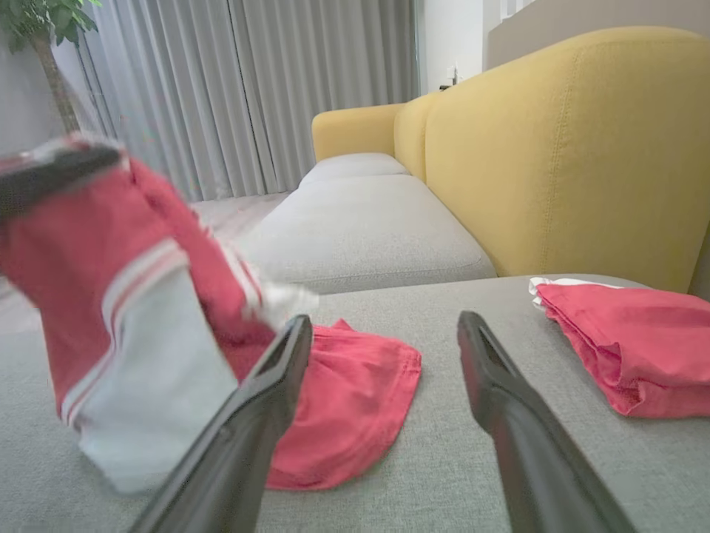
Taking depth into account, what's the distance between the garment at (x=129, y=296) and the spot at pixel (x=651, y=468)? Give it in cm. Round it. 31 centimeters.
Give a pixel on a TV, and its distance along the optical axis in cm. No TV in view.
I want to know how far the spot at pixel (x=340, y=64) is from the camera. Give it in cm. Round it. 344 centimeters.
